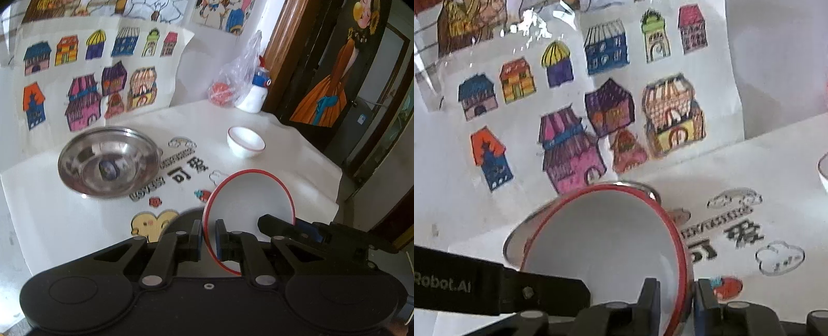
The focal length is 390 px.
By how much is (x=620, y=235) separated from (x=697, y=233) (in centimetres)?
21.9

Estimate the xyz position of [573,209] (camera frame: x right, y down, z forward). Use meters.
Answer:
(-0.022, 0.018, 0.176)

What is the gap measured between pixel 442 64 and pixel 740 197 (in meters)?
0.396

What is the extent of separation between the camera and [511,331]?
0.082m

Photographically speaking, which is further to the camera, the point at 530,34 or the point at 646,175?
the point at 646,175

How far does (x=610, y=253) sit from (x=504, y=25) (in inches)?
14.77

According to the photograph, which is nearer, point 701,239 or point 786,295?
point 786,295

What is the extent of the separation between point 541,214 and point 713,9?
34.7 cm

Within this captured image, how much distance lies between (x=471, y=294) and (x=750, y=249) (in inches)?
10.54

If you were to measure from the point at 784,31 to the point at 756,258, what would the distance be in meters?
0.374

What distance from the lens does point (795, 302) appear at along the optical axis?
25.3 centimetres

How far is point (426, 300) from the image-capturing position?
10.6cm

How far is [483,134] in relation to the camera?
19.06 inches

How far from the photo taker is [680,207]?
17.11 inches

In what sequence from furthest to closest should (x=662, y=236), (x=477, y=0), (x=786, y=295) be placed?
(x=477, y=0)
(x=786, y=295)
(x=662, y=236)

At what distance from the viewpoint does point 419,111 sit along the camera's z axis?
457 mm

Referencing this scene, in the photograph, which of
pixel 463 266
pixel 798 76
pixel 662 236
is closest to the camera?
pixel 463 266

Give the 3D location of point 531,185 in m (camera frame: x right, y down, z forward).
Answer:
(-0.121, 0.022, 0.519)

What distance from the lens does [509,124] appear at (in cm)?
48.7

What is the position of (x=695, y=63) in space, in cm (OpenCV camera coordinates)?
(9.9, -14.4, 51.5)

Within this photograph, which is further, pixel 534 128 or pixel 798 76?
pixel 798 76

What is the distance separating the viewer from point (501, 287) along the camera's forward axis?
5.19 inches

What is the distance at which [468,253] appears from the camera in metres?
0.476
